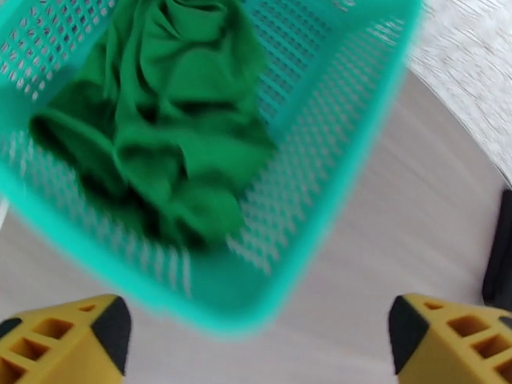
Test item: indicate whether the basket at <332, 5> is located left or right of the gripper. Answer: right
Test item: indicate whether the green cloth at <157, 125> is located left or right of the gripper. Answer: left
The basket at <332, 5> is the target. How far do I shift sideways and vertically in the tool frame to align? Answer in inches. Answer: right by 3.7 in; up by 3.7 in
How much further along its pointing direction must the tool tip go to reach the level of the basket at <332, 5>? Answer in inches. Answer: about 12.6 in
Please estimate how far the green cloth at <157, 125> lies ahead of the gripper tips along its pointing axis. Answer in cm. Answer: about 14.8 cm
